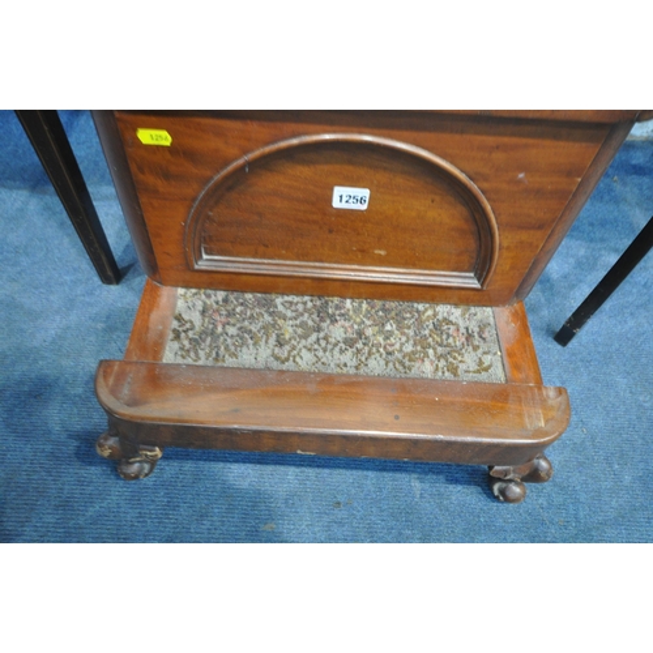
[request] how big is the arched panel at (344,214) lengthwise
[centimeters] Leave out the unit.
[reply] 28.4
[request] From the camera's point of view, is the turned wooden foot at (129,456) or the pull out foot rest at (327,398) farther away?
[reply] turned wooden foot
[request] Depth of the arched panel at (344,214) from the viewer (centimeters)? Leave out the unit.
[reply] 69.6
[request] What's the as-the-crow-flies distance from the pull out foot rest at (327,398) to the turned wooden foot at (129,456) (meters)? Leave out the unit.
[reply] 0.246
